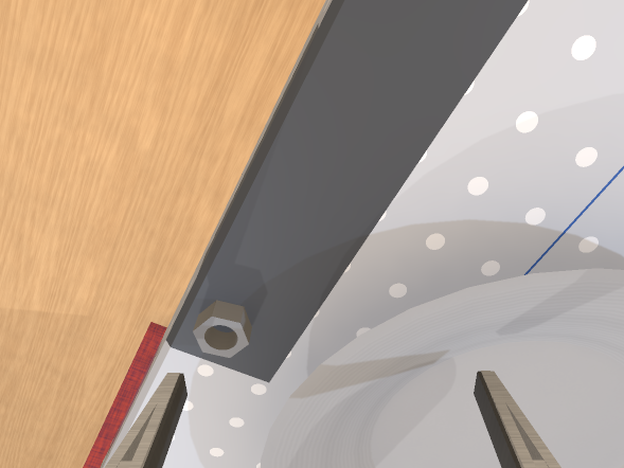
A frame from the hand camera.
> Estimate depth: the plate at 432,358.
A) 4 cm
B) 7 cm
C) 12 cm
C)
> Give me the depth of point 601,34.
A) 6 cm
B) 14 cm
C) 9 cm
C)
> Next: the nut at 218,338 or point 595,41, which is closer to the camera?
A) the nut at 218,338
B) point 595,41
B)
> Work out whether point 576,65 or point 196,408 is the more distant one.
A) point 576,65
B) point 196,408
B)
